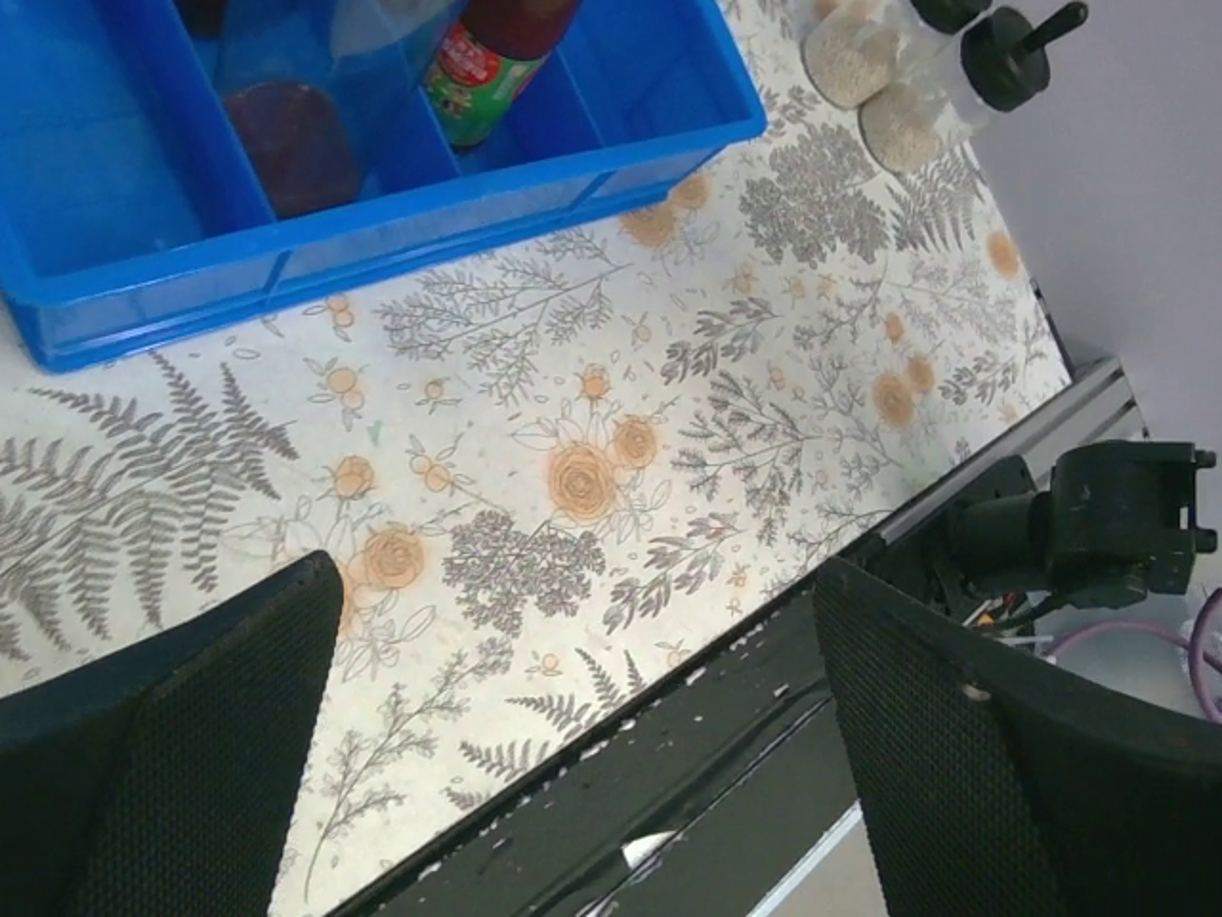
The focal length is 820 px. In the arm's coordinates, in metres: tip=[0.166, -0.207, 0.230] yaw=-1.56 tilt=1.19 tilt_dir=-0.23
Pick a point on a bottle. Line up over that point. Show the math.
Bottle: pixel (489, 81)
Going straight down, the gripper lands at: (311, 629)
Offset right in the image ≈ 0.038 m
Offset up in the image ≈ 0.228 m
Image right, in the arm's axes = (cos(yaw), sin(yaw)) = (cos(-1.56), sin(-1.56)) = (0.011, -1.000)
Image up, in the arm's axes = (-sin(yaw), cos(yaw)) = (1.000, 0.011)
Move = offset right × image right + offset up × image up = 0.038 × (0.011, -1.000) + 0.228 × (1.000, 0.011) = (0.228, -0.035) m
Target = tip + move = (0.166, -0.207) + (0.228, -0.035) = (0.394, -0.242) m
Distance to move = √(0.228² + (-0.035)²) = 0.231 m
Lined up already (within 0.02 m)? 0.231 ≥ 0.02, so no
